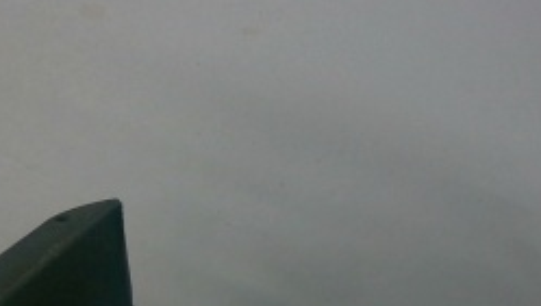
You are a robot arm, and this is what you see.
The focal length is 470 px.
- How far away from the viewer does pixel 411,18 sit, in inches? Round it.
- 7 inches
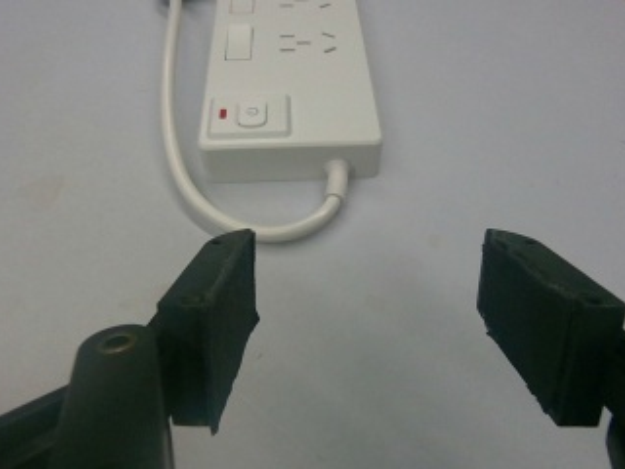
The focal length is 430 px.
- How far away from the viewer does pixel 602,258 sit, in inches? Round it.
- 7 inches
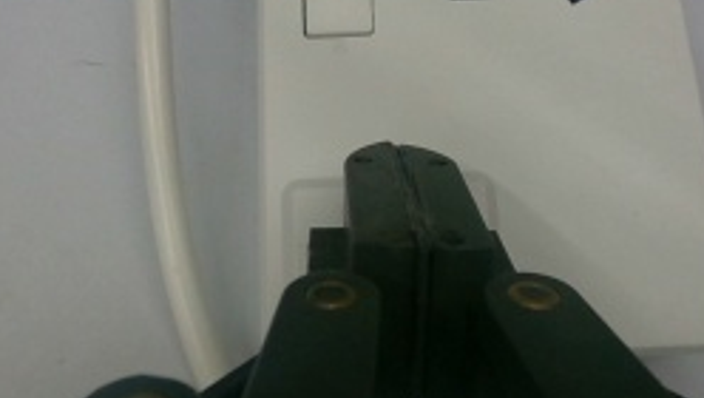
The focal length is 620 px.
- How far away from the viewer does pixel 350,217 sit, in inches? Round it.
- 3 inches
